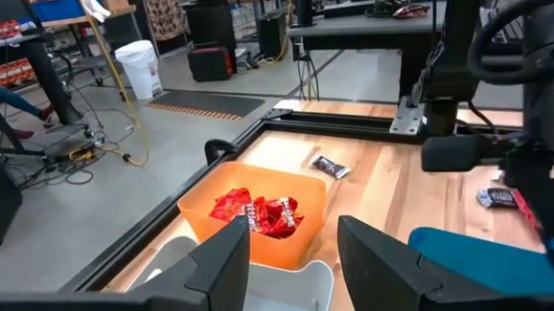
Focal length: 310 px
Prompt: Looking at the white bin at <136, 56>, how wide is it? A rough figure will do. Use a full sentence.
Response: The span of the white bin at <136, 56> from edge to edge is 0.41 m.

Prompt: Checking: how far is the keyboard at <507, 41> from my camera right now? A rough figure will do. Use a full sentence.
Response: Along the camera's viewing axis, the keyboard at <507, 41> is 0.75 m out.

